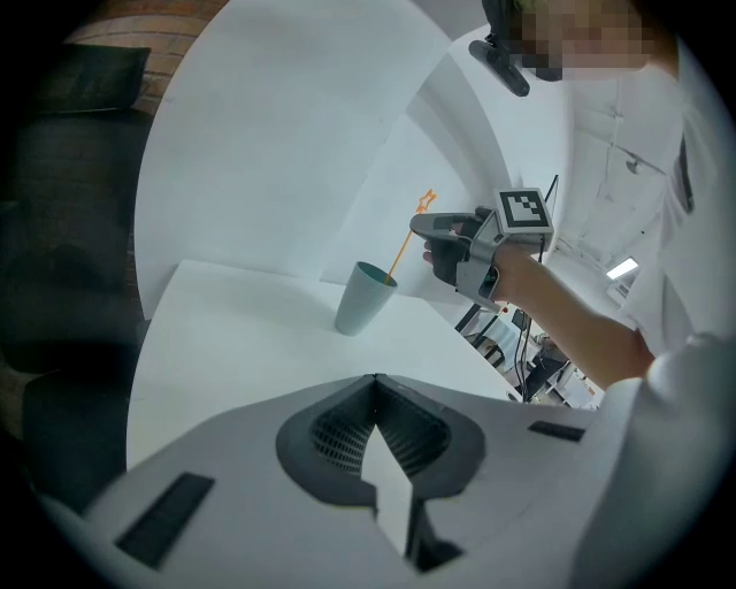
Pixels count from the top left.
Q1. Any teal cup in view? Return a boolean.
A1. true

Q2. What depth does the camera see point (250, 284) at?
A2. Close to 287 mm.

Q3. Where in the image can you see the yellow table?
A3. I can't see the yellow table here.

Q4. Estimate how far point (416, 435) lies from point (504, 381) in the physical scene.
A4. Just about 612 mm.

